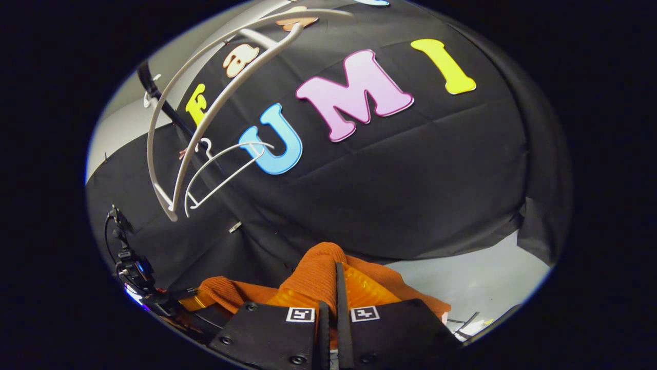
Question: Is the separation between the point at (374, 104) and the camera under 30 cm? Return a boolean.
Answer: False

Question: Estimate the camera's range to the point at (370, 185). Report lengths in cm.
Answer: About 65.5 cm

Question: How far off is the point at (392, 241) from whoever took this picture (cm)?
Answer: About 84.3 cm

